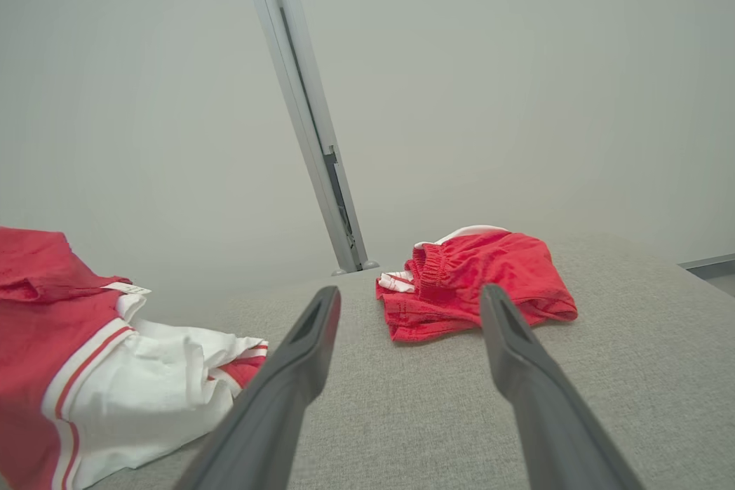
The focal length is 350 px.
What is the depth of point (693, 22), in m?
0.640
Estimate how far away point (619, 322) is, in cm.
28.7
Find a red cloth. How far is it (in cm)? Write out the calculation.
Pixel: (497, 257)
Endpoints: (377, 297), (557, 272)
Size in pixels = √((557 - 377)² + (297 - 272)²) = 182 px
Physical size ≈ 15.8 cm
Depth = focal length · physical size / size in pixels = 350 · 15.8 / 182 = 30.4 cm
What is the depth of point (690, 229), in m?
0.814
